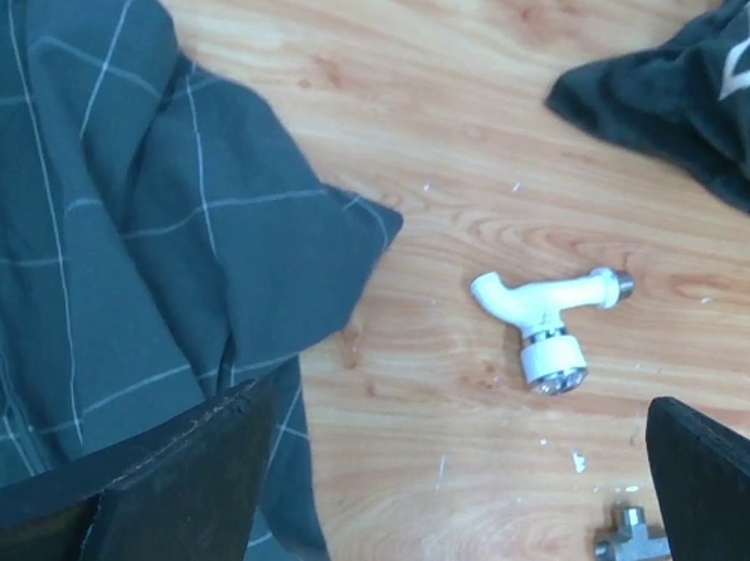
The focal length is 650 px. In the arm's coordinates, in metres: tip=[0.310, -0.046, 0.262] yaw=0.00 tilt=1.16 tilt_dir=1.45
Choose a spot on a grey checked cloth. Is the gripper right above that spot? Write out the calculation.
Grey checked cloth: pixel (62, 287)
Spot straight below the gripper: (343, 461)
Offset right in the image ≈ -0.152 m
Offset up in the image ≈ 0.078 m
Image right, in the arm's axes = (cos(yaw), sin(yaw)) = (cos(0.00), sin(0.00)) = (1.000, 0.000)
Image up, in the arm's axes = (-sin(yaw), cos(yaw)) = (0.000, 1.000)
Move = offset right * image right + offset up * image up = -0.152 * (1.000, 0.000) + 0.078 * (0.000, 1.000) = (-0.152, 0.078) m
Goal = tip + move = (0.310, -0.046) + (-0.152, 0.078) = (0.158, 0.032) m
Length of the move = sqrt((-0.152)^2 + 0.078^2) = 0.171 m
Lined up (within 0.02 m)? 0.171 >= 0.02, so no
